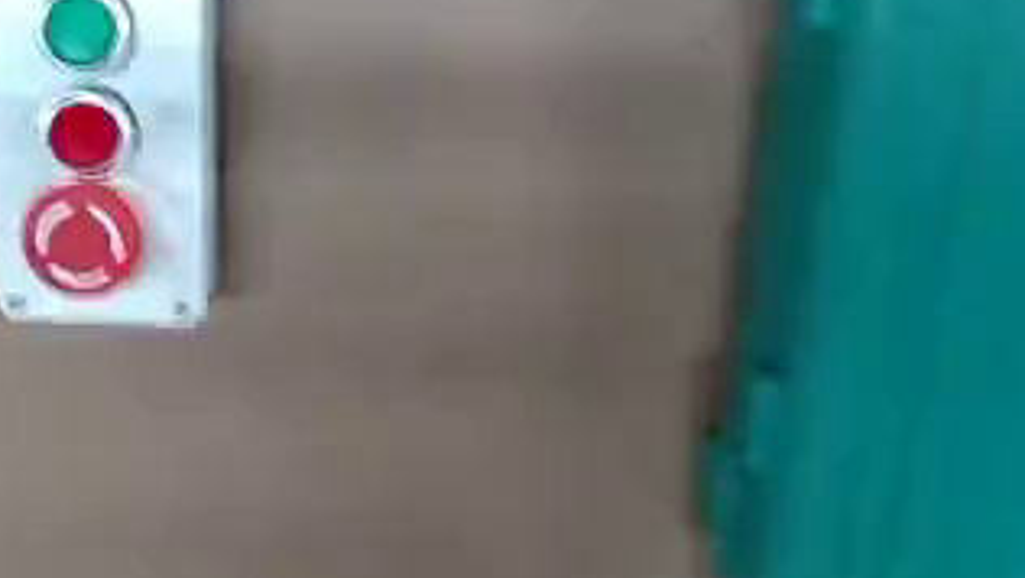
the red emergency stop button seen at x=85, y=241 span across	37 mm
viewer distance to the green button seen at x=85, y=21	390 mm
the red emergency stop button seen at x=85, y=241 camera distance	404 mm
